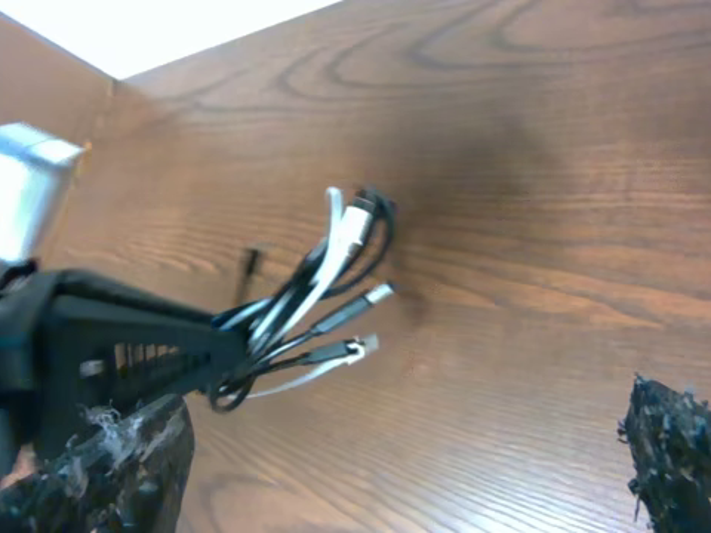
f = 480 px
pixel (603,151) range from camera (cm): 32.9
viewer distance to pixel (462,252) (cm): 37.7
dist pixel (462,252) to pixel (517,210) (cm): 5.3
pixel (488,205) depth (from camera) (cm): 37.6
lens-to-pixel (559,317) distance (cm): 31.7
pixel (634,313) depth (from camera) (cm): 28.9
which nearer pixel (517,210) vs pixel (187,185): pixel (517,210)
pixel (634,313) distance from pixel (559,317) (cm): 4.7
